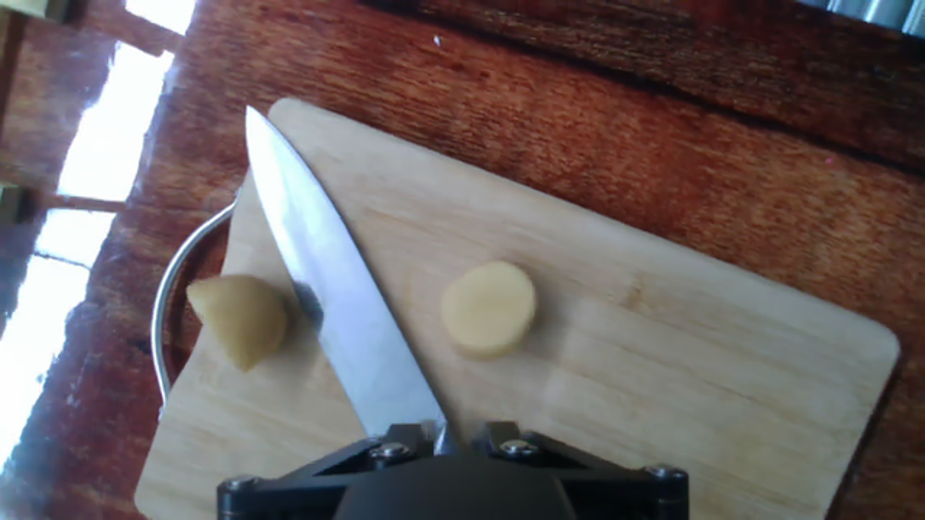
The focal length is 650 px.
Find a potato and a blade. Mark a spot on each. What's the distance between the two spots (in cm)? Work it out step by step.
Potato: at (236, 302), depth ≈ 30.4 cm
Blade: at (362, 338), depth ≈ 33.1 cm
Offset across the image ≈ 5.8 cm
Depth offset = 33.1 − 30.4 = 2.7 cm
Total distance = √(offset across the image² + depth offset²) = √(5.8² + 2.7²) = 6.4 cm
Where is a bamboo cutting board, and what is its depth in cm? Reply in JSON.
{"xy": [688, 367], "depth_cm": 32.7}
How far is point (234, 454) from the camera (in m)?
0.342
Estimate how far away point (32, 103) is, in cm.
34.9
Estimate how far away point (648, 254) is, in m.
0.323
